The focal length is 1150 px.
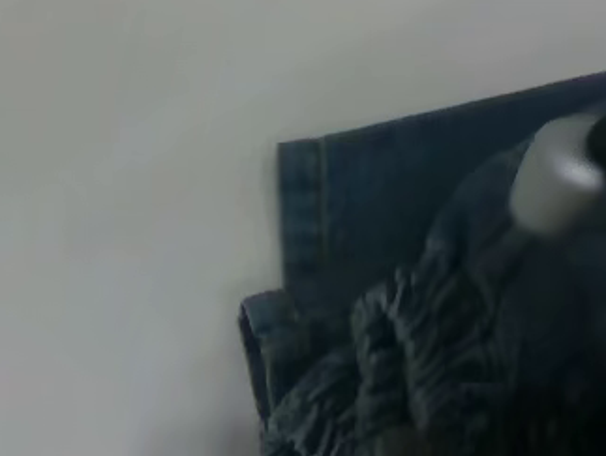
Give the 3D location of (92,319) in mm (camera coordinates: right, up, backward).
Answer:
(-76, -33, -412)

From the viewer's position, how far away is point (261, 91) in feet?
1.394

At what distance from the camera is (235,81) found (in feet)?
1.398

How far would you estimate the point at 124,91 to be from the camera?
42.8cm

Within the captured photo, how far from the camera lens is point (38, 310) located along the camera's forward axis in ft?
1.361

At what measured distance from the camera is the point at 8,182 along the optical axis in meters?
0.425

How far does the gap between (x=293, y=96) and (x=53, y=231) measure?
0.334 ft

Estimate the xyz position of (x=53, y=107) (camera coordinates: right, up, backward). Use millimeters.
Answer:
(-94, 45, -430)

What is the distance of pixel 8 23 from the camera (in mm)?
438

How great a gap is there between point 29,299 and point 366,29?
0.522 ft

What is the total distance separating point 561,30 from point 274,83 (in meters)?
0.105

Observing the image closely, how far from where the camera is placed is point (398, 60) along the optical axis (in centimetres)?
42.4

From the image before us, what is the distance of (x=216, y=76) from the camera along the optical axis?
427 millimetres

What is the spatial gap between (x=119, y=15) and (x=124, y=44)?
0.012 meters

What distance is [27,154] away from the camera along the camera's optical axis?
42.7 centimetres

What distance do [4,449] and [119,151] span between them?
116 millimetres

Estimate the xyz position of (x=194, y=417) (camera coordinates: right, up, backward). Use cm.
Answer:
(-3.8, -6.7, -40.0)

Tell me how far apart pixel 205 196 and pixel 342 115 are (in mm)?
58
